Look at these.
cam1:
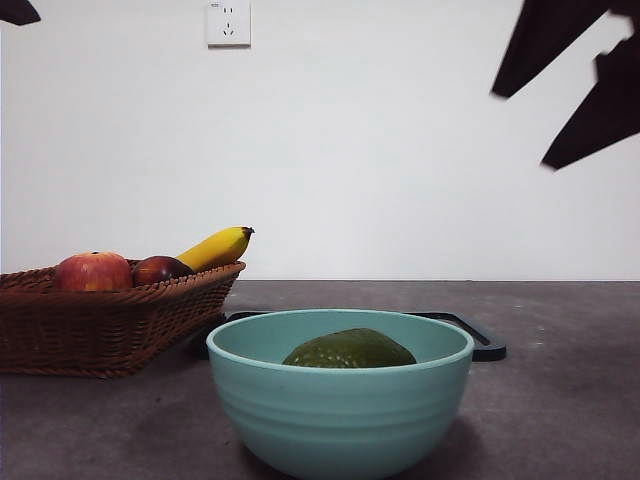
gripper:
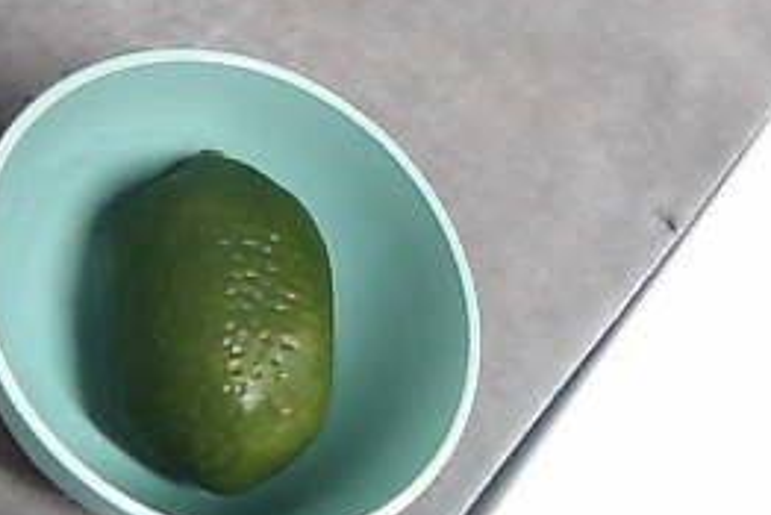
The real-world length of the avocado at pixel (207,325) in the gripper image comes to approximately 0.084 metres.
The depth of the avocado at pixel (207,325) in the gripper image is 0.297 metres.
